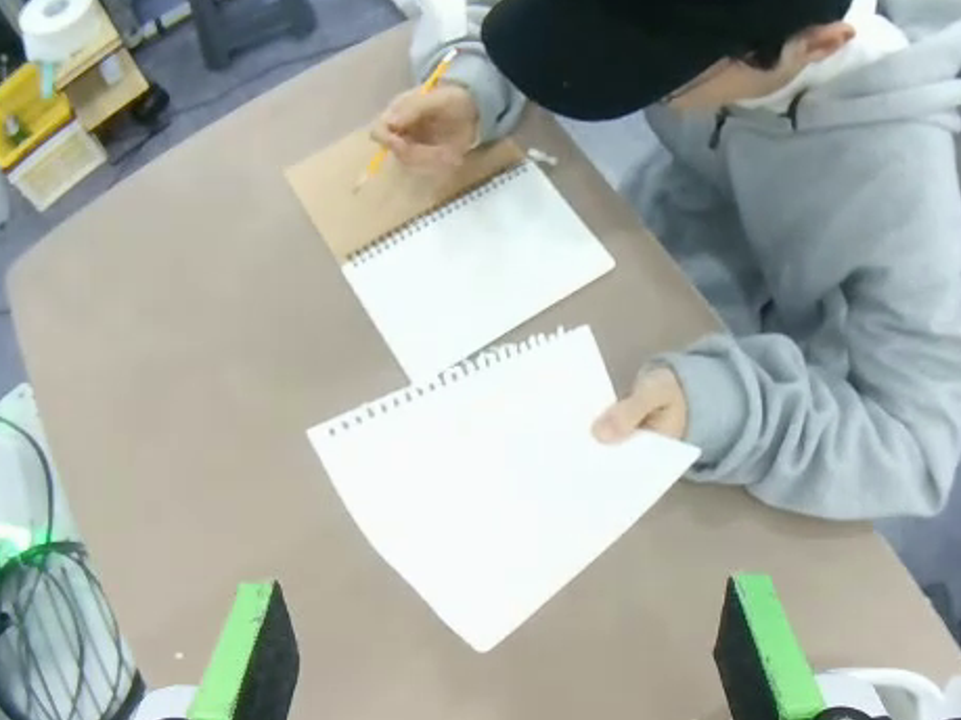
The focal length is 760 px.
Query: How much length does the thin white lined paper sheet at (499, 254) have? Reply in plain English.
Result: I'd say 21 centimetres.
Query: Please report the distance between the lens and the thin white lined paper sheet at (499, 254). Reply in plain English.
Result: Somewhere near 68 centimetres.
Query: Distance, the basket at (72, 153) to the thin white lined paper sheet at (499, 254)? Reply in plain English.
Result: Around 169 centimetres.
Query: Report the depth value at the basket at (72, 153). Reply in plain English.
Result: Roughly 164 centimetres.
